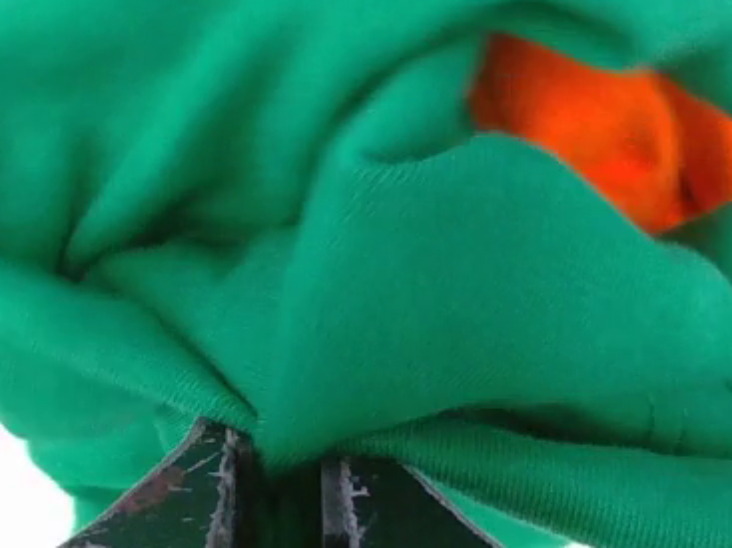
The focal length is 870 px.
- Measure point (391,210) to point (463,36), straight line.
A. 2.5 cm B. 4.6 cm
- B
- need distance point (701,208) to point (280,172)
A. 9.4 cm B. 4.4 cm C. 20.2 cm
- A
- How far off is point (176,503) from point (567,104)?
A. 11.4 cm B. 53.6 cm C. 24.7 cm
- A
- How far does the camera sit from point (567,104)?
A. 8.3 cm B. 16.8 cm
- B
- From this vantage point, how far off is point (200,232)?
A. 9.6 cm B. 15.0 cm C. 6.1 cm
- B
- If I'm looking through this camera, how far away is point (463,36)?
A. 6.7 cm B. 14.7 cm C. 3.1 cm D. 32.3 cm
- B
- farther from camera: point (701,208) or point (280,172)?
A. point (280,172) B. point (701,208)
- B
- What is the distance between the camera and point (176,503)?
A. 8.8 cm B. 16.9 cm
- A
